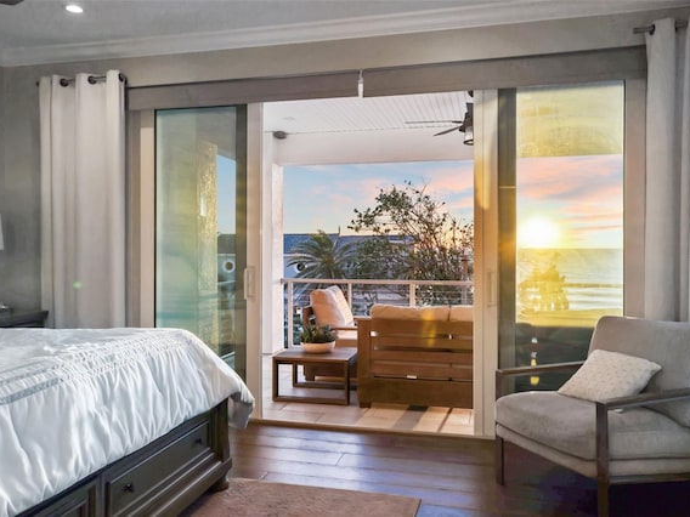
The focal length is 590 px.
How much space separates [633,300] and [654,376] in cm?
71

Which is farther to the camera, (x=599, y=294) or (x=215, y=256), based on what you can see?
(x=215, y=256)

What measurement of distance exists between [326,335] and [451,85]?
2.31 meters

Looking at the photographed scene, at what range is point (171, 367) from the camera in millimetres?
2529

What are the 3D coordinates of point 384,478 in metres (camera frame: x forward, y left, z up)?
(3.15, -0.21, -1.17)

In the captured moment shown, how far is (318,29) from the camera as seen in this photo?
12.5ft

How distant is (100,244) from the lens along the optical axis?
4.17 metres

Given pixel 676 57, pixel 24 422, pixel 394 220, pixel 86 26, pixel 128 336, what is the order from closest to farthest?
pixel 24 422
pixel 128 336
pixel 676 57
pixel 86 26
pixel 394 220

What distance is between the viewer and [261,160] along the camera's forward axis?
416 cm

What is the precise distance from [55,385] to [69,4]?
2.59m

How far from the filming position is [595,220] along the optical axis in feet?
11.8

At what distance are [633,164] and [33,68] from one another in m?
4.21

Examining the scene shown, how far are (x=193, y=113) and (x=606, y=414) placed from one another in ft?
10.9

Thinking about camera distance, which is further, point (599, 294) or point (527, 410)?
point (599, 294)

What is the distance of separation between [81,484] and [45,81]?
10.9ft

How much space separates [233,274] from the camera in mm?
4219

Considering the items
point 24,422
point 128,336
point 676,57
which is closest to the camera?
point 24,422

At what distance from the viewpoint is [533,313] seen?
3705 millimetres

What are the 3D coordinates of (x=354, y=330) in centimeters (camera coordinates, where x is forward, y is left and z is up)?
(590, -9, -72)

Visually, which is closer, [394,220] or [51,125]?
[51,125]

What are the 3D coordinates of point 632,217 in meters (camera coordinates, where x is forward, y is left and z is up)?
(3.50, -1.69, 0.24)

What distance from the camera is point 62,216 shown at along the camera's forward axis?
4.21m

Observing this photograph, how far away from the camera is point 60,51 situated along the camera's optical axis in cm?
427
